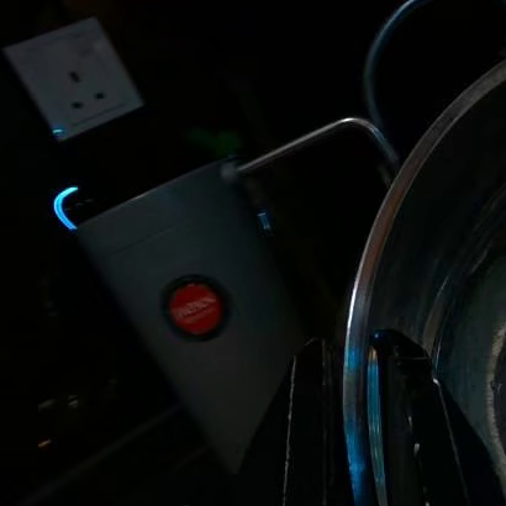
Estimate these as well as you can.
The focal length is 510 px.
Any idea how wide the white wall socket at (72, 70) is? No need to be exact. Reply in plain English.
Close to 74mm.
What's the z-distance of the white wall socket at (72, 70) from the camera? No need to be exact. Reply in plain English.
Approximately 399mm.
